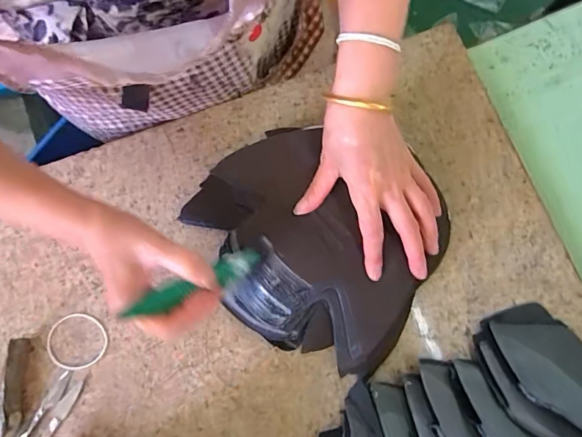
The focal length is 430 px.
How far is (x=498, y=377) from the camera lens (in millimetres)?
369

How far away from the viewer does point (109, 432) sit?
405mm

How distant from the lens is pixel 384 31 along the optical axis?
31.8 cm

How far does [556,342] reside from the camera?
1.270ft

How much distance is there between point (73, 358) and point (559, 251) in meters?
0.477

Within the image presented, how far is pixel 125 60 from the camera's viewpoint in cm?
24.9

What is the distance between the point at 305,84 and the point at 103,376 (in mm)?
355

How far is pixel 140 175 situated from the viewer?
459 millimetres

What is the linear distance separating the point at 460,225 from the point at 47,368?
42.1 cm

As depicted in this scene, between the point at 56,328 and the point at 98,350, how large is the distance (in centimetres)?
4.8

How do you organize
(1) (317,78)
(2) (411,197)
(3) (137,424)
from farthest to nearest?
(1) (317,78)
(3) (137,424)
(2) (411,197)

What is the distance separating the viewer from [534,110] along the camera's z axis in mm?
466

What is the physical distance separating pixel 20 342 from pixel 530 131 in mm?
557

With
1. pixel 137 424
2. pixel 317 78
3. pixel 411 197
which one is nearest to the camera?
pixel 411 197

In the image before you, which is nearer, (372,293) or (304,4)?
(372,293)

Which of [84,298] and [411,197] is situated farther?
[84,298]

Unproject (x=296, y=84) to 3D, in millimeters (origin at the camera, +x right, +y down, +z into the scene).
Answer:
(6, -144, 468)

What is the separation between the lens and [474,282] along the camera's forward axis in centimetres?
41.1

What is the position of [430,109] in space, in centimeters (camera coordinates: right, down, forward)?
(14.6, -11.4, 45.3)

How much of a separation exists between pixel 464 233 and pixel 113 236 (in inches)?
12.44

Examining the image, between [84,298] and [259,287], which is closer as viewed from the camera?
[259,287]

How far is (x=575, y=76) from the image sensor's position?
1.532 feet

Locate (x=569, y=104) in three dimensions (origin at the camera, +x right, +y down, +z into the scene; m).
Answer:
(0.298, -0.121, 0.460)
